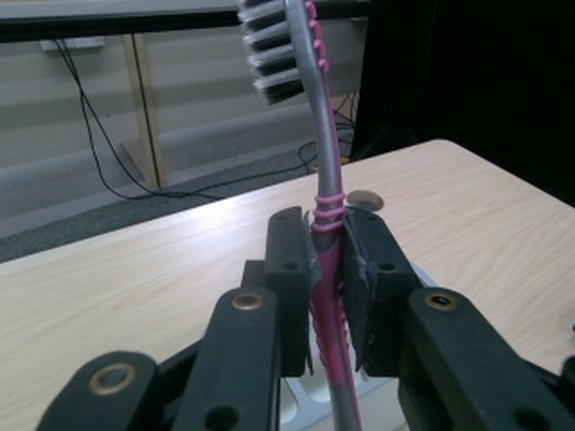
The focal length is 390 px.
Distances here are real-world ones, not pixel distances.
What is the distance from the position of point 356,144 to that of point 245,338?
1.71 m

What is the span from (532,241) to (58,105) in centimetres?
134.1

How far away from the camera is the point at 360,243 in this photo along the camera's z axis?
8.8 cm

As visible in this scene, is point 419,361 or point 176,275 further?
point 176,275

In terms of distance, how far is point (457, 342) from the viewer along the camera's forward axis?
0.200ft

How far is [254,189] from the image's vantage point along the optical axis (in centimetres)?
174.6

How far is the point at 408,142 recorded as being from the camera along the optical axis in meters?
1.59

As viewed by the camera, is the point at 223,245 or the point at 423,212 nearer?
the point at 223,245

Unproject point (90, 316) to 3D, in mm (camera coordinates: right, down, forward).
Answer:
(-178, 92, 351)

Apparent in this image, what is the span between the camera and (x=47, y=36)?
82.3 cm

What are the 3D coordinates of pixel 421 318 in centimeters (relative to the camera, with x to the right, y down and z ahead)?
(2.3, 1.8, 6.7)

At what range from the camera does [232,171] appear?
1.85m

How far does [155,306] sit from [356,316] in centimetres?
31.8

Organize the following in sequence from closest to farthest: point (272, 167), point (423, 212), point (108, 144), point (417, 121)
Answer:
point (423, 212), point (108, 144), point (417, 121), point (272, 167)

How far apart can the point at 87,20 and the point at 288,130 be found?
1268mm

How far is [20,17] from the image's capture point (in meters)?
0.80

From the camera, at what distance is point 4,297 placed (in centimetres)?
36.2

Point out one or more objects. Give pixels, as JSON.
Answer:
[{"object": "toothbrush", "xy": [324, 180]}]
